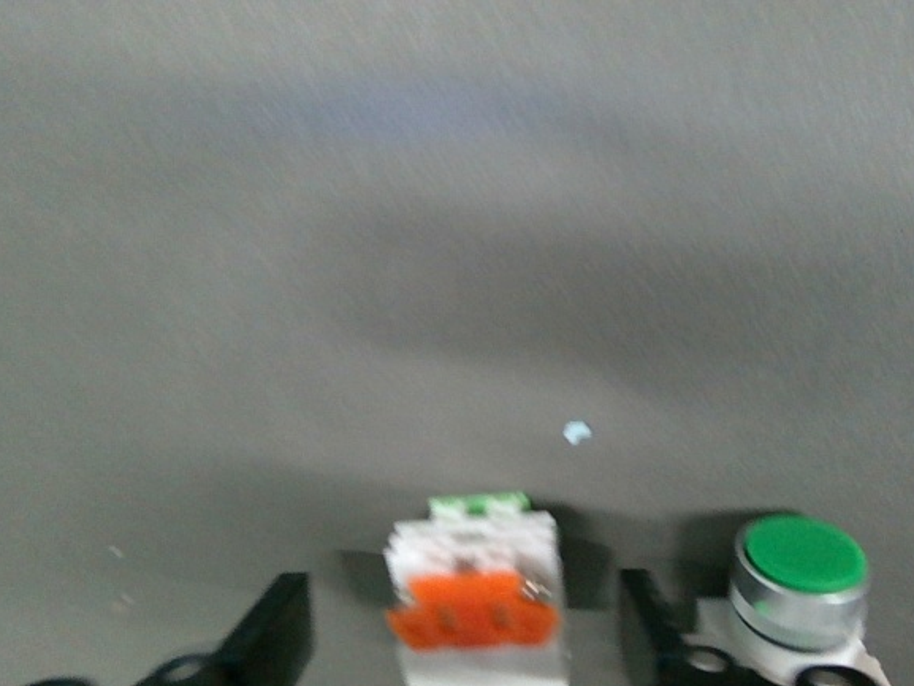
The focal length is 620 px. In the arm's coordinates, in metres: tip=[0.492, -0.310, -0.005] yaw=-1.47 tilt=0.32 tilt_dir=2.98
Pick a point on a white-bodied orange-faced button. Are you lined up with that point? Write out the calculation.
White-bodied orange-faced button: at (474, 610)
Going straight down, the gripper lands at: (466, 619)
Error right in the image ~ 0.006 m
Error up in the image ~ 0.027 m
Image right, in the arm's axes = (cos(yaw), sin(yaw)) = (cos(-1.47), sin(-1.47)) = (0.101, -0.995)
Image up, in the arm's axes = (-sin(yaw), cos(yaw)) = (0.995, 0.101)
Move = error right * image right + error up * image up = 0.006 * (0.101, -0.995) + 0.027 * (0.995, 0.101) = (0.027, -0.003) m
Target = tip + move = (0.492, -0.310) + (0.027, -0.003) = (0.519, -0.313) m
Length of the move = sqrt(0.027**2 + (-0.003)**2) = 0.027 m
Lined up (within 0.02 m)? 0.027 >= 0.02, so no
